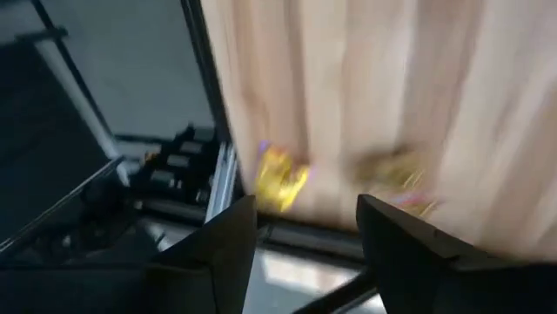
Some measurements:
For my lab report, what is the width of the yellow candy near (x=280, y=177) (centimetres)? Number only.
6.1
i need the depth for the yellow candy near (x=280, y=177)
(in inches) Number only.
13.4
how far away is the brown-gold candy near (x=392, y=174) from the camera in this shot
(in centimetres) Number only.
29.2
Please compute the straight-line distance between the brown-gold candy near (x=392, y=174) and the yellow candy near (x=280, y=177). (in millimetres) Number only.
126
